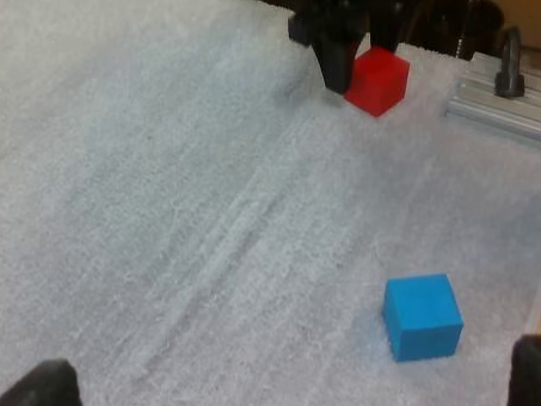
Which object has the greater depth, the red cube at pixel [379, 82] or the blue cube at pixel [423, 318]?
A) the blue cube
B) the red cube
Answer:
B) the red cube
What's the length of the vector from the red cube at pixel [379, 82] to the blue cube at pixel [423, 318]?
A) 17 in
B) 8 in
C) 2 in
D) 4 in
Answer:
B) 8 in
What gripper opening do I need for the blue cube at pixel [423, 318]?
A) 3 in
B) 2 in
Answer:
B) 2 in
